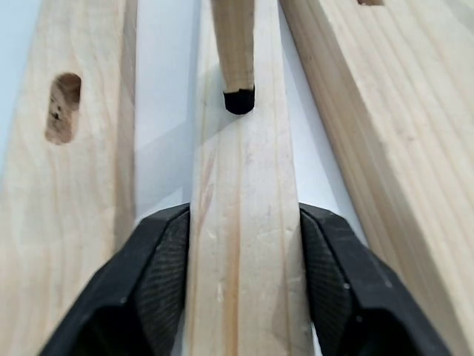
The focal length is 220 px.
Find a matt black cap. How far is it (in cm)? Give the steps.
Pixel: (238, 100)
Endpoints: (225, 105), (254, 99)
Span in pixels = sqrt((254 - 225)^2 + (105 - 99)^2) = 30 px
Real span: about 1.2 cm
Depth = focal length * real span / span in pixels = 220 * 1.2 / 30 = 8.8 cm
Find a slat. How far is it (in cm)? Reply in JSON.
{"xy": [241, 170], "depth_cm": 8.8}
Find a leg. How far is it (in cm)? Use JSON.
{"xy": [233, 37], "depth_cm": 6.5}
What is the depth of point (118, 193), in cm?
9.0
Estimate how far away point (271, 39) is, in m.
0.107
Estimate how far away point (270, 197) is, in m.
0.084
